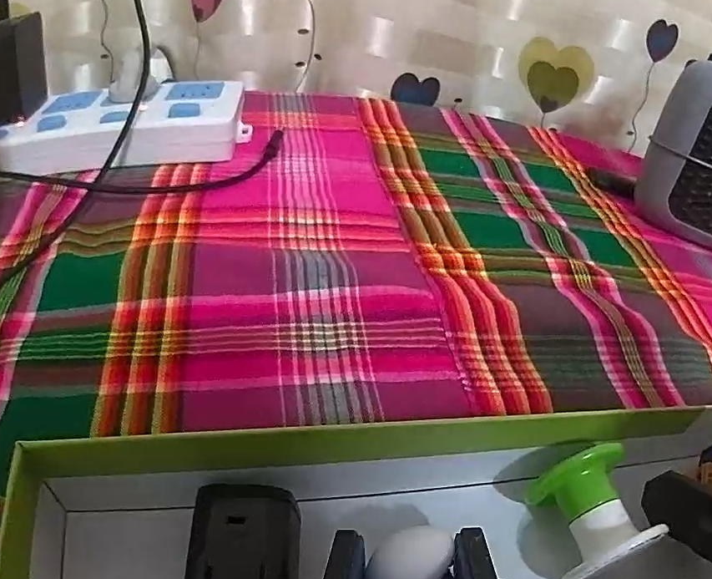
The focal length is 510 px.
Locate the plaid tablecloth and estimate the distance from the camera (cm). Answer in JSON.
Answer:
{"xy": [325, 281], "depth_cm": 20.6}

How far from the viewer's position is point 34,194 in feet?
0.79

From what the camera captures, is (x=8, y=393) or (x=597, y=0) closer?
(x=8, y=393)

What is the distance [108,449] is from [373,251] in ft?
0.49

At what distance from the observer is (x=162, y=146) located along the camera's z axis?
263mm

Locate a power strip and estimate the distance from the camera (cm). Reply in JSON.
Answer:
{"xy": [133, 127], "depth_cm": 25.5}

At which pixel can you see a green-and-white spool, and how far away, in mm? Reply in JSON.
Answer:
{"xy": [583, 507], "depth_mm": 119}

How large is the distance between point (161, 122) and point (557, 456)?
24.9 cm

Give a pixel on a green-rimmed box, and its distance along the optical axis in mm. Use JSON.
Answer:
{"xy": [325, 436], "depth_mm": 116}

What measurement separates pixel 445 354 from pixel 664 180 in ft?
0.74

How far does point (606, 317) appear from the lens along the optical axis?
8.68 inches

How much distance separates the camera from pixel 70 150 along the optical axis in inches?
9.80

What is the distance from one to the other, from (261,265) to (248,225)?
3.2 cm

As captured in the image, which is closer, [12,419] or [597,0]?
[12,419]

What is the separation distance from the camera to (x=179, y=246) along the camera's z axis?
0.21 metres

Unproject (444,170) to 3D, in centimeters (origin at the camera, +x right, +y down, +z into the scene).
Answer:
(5.2, -7.5, 31.1)

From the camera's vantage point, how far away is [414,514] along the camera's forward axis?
0.13 meters

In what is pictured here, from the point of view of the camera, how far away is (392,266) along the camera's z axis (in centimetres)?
22.3

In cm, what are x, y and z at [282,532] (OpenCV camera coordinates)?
(-1.8, 5.5, 10.9)

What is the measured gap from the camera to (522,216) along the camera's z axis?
0.28 metres

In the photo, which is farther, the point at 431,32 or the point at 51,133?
the point at 431,32
